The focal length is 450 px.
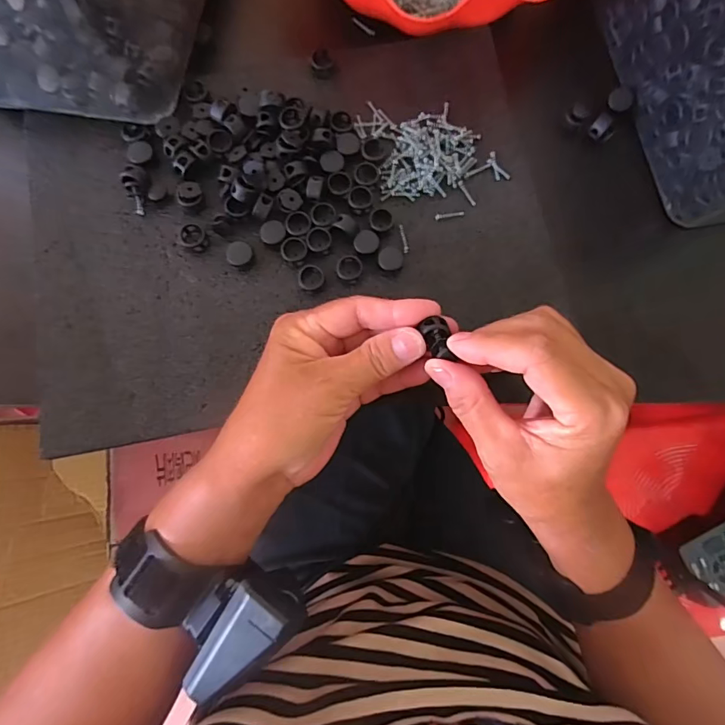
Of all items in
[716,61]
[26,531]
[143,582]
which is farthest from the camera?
[26,531]

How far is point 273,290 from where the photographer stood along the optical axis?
0.977ft

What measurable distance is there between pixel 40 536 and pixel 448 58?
0.554 meters

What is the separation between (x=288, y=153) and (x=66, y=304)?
0.559ft

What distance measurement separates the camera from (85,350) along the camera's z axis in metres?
0.278

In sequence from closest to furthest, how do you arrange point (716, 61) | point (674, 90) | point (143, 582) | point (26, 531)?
point (143, 582) → point (716, 61) → point (674, 90) → point (26, 531)

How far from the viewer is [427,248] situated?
30.3 cm

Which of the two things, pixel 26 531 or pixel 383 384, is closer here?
pixel 383 384

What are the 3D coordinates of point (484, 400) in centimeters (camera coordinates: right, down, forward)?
(5.9, 1.9, 21.9)

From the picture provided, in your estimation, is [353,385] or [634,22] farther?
[634,22]

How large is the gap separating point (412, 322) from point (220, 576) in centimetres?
16.3

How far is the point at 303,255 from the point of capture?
0.297 m

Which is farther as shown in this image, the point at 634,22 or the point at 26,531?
the point at 26,531

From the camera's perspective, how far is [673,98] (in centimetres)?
29.0

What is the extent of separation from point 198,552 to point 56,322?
0.172 metres

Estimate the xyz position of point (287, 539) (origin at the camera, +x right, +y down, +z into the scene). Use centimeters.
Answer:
(-6.8, 15.9, 40.6)

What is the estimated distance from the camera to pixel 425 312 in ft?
0.762

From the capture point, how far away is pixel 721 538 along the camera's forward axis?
512 mm

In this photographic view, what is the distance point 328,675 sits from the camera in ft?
0.867

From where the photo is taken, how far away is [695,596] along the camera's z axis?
52.4cm

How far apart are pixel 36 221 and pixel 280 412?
222mm

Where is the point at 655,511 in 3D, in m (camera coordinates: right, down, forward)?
(0.364, 0.185, 0.562)

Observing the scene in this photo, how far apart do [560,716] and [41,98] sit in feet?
1.612
